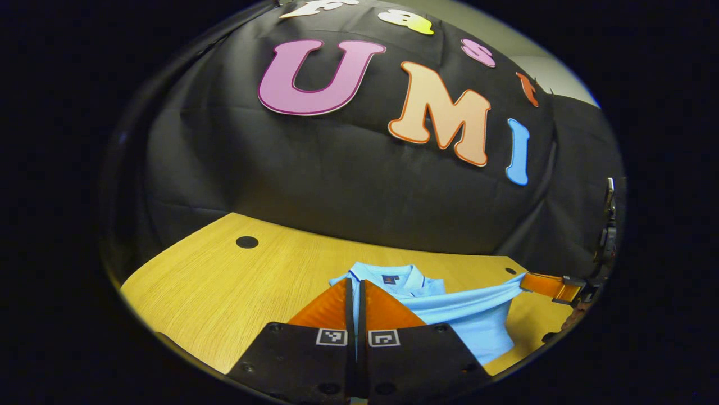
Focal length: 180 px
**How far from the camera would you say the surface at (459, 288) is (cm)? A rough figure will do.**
33 centimeters or so.

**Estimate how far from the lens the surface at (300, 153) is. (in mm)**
The depth is 405 millimeters.

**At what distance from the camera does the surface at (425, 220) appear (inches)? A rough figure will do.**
19 inches from the camera.

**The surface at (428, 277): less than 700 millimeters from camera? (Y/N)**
Y

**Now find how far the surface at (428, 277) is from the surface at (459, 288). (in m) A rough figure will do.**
It's about 0.09 meters.

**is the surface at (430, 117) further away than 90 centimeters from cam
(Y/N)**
N

